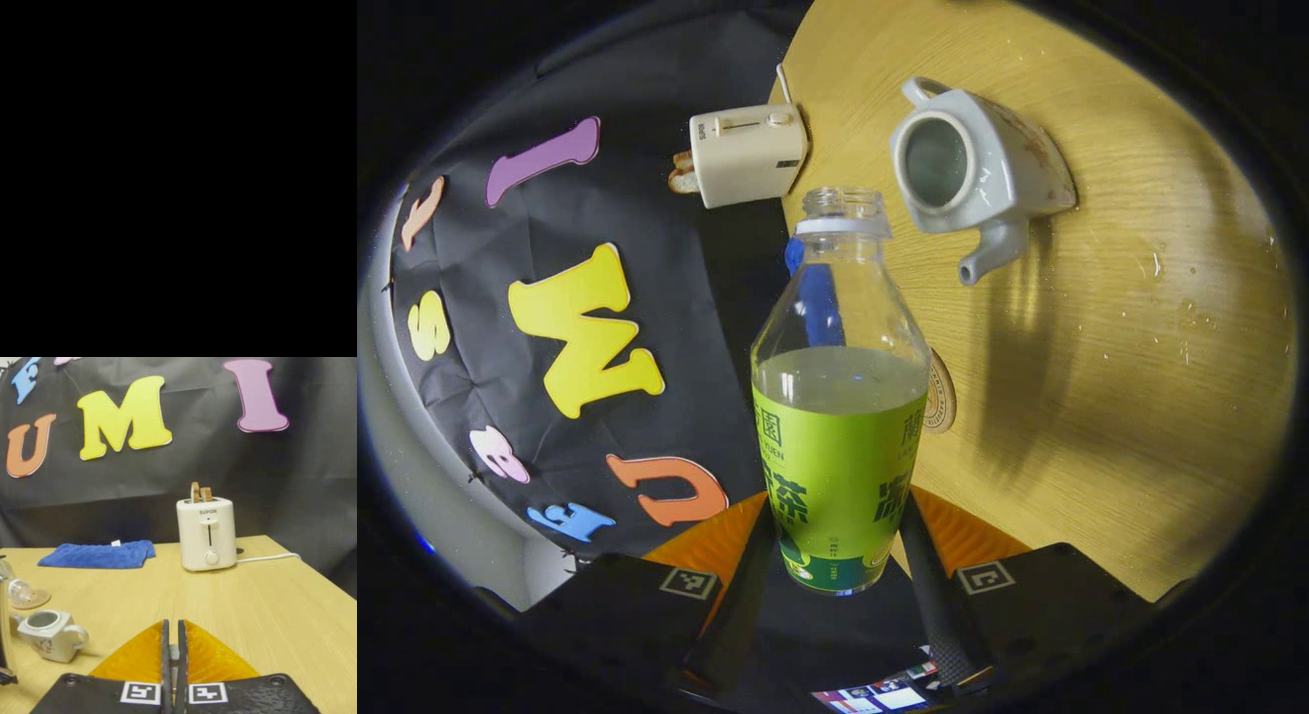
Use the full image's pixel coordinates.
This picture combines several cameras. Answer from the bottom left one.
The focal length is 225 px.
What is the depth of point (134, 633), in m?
0.271
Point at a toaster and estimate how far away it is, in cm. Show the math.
Position in the image: (206, 534)
Endpoints: (178, 529), (235, 523)
Span in the image = √((235 - 178)² + (529 - 523)²) = 57 px
True span ≈ 12.3 cm
Distance = focal length × true span / span in the image = 225 × 12.3 / 57 = 48.6 cm
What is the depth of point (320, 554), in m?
0.599
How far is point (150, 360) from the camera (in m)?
0.628
